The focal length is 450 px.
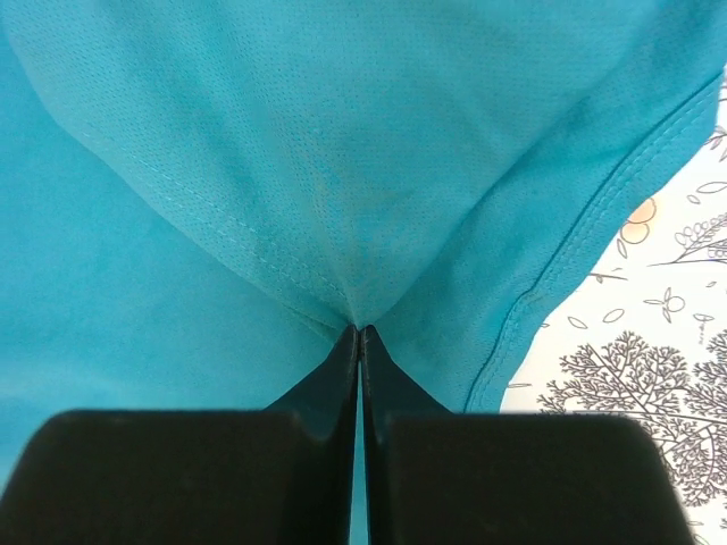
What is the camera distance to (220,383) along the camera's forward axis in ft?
0.594

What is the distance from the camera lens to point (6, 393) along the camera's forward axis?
0.194m

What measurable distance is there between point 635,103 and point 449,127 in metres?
0.053

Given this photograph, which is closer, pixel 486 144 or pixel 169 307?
pixel 486 144

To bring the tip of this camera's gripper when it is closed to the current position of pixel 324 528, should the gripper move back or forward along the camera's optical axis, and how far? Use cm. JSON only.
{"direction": "back", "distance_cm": 9.0}

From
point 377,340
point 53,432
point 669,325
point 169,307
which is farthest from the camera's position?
point 169,307

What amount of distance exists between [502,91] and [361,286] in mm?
74

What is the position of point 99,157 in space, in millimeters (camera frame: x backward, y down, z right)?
(-159, -43, -95)

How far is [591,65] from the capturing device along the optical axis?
0.123m

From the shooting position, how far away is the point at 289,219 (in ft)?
0.486

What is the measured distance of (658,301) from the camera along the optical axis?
5.96 inches

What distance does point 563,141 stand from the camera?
0.134 m

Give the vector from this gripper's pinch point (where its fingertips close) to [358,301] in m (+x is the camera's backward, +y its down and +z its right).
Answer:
(-0.005, -0.011, -0.001)

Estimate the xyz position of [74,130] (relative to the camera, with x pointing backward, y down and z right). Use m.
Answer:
(-0.145, -0.048, -0.095)

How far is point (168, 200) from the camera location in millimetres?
148

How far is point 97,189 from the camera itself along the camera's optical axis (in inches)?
6.40

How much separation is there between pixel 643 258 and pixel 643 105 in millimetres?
50

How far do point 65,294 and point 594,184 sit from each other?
0.198m

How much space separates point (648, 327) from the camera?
6.09 inches

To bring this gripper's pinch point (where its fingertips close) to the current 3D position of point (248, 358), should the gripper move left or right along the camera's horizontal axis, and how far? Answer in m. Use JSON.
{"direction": "left", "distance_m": 0.044}

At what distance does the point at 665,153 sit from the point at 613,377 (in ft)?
0.264

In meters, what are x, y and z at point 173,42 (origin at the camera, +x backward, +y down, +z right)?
(-0.133, -0.071, -0.058)

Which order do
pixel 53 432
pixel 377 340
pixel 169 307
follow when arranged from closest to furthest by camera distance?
pixel 53 432, pixel 377 340, pixel 169 307

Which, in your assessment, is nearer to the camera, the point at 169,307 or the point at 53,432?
the point at 53,432

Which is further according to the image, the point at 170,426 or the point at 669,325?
the point at 669,325

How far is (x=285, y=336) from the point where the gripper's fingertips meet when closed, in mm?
36

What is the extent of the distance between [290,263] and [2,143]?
115 mm
